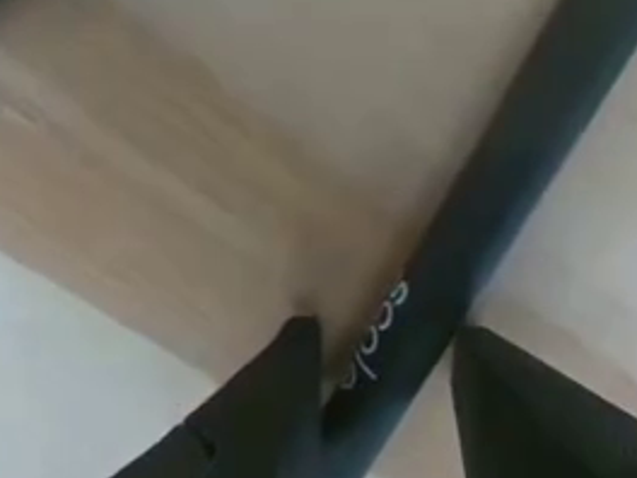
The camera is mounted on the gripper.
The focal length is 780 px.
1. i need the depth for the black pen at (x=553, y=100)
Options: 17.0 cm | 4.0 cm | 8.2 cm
8.2 cm
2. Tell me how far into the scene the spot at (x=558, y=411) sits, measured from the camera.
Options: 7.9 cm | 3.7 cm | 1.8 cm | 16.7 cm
7.9 cm
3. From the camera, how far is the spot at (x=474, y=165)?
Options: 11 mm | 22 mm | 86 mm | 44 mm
86 mm
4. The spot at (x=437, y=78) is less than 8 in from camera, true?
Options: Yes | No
Yes
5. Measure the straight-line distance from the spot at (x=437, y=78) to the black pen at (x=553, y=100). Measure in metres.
0.012 m
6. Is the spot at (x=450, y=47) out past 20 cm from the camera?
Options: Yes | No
No
